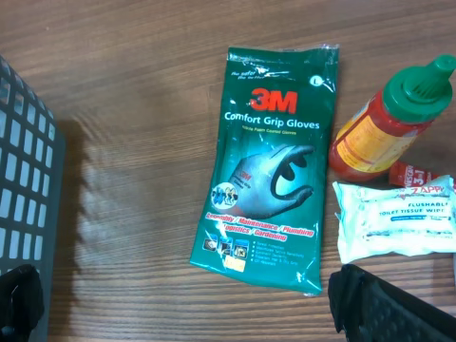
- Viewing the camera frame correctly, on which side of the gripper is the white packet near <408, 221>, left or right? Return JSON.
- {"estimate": "right"}
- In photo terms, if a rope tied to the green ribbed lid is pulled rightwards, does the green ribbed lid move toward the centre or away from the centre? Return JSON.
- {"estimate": "away from the centre"}
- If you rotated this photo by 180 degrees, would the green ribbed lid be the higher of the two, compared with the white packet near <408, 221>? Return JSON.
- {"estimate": "no"}
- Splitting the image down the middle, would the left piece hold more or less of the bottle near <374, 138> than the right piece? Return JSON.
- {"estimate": "less"}
